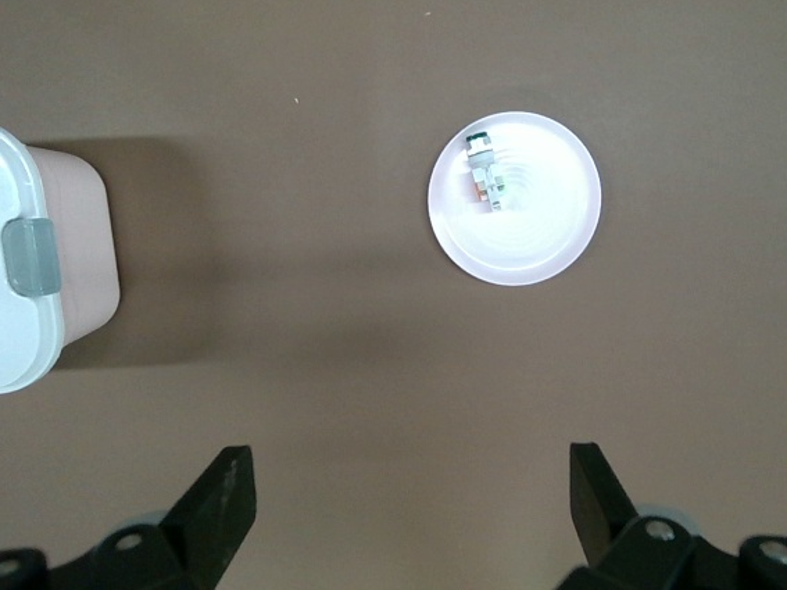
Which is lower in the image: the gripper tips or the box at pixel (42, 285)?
In the image, the gripper tips appear lower than the box at pixel (42, 285).
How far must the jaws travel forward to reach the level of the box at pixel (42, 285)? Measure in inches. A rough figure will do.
11 in along the approach axis.
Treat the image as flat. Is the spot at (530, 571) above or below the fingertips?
In the image, the spot at (530, 571) is below the fingertips.
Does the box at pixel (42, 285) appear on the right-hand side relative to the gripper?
no
